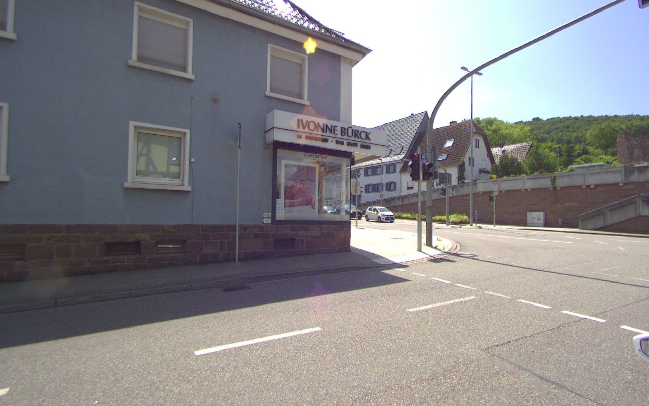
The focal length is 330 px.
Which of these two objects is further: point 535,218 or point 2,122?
point 535,218

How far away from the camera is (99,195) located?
24.0 feet

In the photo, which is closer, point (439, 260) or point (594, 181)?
point (439, 260)

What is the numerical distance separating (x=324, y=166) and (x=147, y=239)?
5.63 metres

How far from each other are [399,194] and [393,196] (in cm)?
126

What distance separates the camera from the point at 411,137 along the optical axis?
54.4 metres

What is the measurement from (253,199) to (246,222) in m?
0.63

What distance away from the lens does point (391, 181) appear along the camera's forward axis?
54777mm

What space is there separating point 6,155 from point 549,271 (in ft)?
38.1

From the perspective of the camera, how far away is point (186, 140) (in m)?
8.26

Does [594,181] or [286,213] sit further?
[594,181]

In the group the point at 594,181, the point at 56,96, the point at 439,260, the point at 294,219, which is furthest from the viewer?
the point at 594,181

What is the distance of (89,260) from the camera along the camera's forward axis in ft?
23.3

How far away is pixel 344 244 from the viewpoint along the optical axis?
1081 cm

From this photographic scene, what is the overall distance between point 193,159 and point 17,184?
336 cm

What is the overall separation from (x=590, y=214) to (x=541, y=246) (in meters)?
18.3

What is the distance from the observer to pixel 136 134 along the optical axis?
25.9ft

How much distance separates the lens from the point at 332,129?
9.84 m

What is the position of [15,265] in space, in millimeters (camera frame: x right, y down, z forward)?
(-6104, 1124, 6511)

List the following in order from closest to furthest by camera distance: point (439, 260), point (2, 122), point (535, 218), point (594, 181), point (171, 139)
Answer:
point (2, 122), point (171, 139), point (439, 260), point (594, 181), point (535, 218)

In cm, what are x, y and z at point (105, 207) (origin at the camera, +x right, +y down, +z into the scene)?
(-489, 5, 736)

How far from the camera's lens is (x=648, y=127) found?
1502 inches

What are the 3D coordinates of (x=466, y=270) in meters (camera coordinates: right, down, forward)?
(3.27, 1.47, 7.80)
